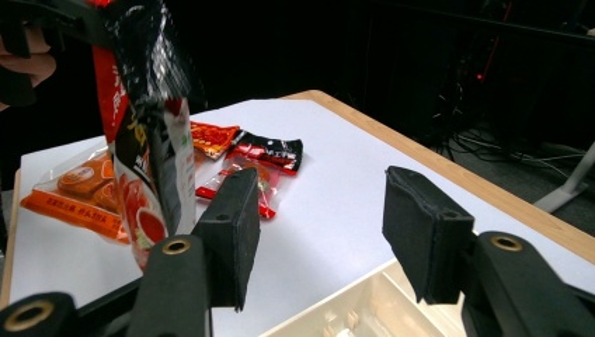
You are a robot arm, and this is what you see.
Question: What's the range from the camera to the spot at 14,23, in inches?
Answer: 7.7

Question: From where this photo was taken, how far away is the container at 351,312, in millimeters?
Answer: 251

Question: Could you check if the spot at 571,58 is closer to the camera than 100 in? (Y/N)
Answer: Y

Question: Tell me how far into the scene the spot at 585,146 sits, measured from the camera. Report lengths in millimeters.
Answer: 1648

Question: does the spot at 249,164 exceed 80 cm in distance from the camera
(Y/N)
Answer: N

